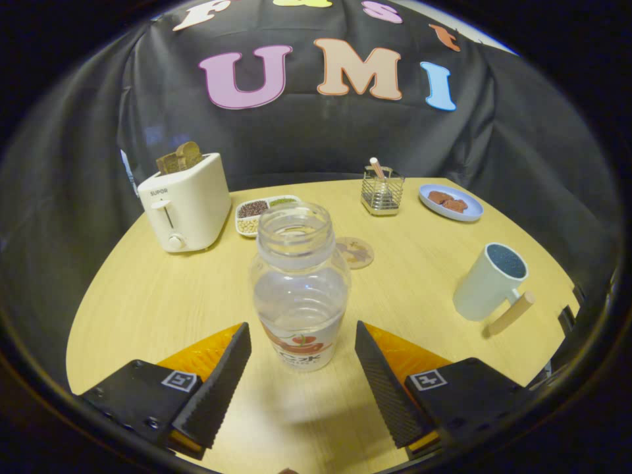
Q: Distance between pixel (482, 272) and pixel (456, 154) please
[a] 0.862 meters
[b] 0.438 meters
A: [a]
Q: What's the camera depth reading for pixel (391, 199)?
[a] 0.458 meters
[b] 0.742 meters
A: [a]
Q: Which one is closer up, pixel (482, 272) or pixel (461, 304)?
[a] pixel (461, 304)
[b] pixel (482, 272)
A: [b]
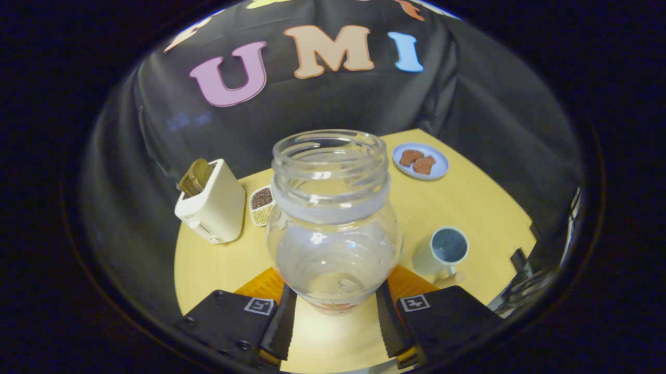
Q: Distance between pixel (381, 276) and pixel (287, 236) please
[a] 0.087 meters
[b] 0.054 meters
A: [b]
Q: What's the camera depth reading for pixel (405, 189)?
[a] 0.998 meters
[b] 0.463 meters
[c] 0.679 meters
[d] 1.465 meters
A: [b]
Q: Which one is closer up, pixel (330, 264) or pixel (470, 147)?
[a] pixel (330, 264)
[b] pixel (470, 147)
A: [a]
